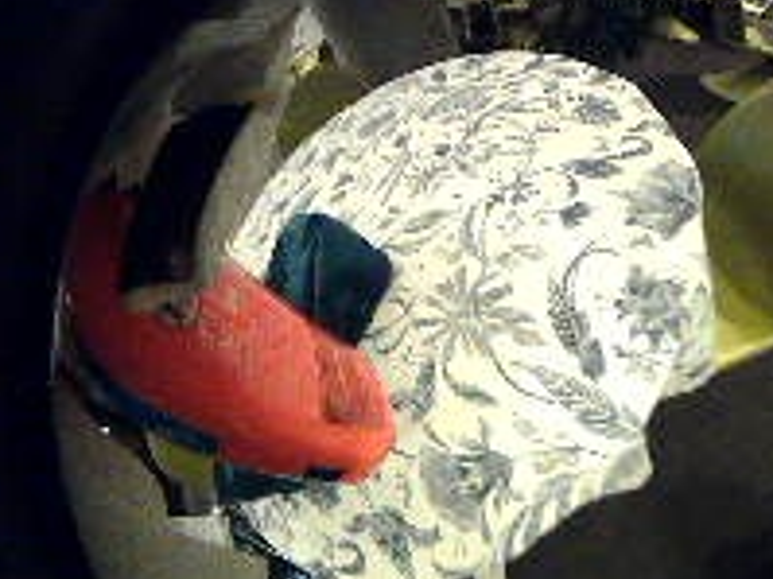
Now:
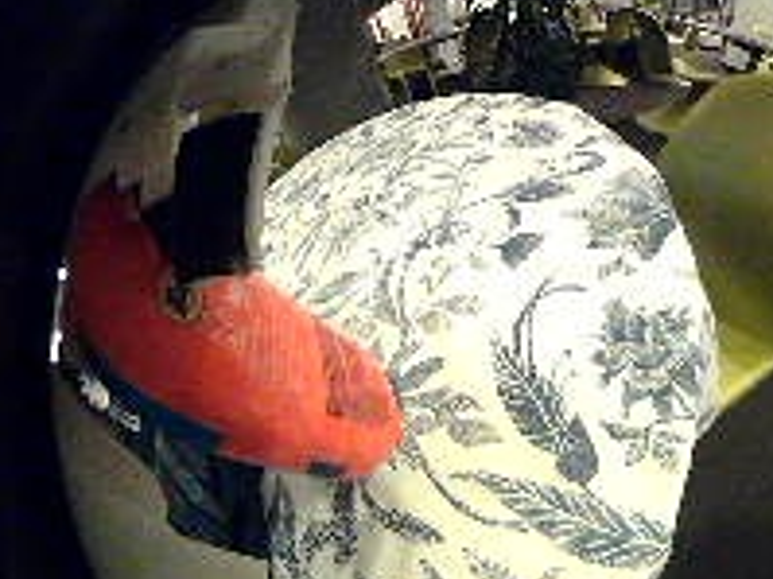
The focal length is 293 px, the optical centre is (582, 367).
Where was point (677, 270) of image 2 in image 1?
[688, 251]
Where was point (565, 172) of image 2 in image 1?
[617, 154]
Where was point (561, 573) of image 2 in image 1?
[570, 433]
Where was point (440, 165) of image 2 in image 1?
[514, 127]
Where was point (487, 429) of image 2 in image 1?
[538, 337]
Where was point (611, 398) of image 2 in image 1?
[622, 330]
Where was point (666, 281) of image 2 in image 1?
[676, 258]
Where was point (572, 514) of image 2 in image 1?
[584, 397]
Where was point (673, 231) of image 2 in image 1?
[692, 221]
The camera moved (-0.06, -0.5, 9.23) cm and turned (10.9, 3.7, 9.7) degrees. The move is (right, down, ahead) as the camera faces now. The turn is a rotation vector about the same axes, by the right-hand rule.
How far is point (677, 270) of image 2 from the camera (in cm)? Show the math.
Match in image 1: (688, 251)
Lens distortion: too large to triangulate
Depth ≈ 19.8 cm
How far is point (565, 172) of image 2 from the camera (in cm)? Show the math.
Match in image 1: (617, 154)
Lens distortion: too large to triangulate
Depth ≈ 24.8 cm
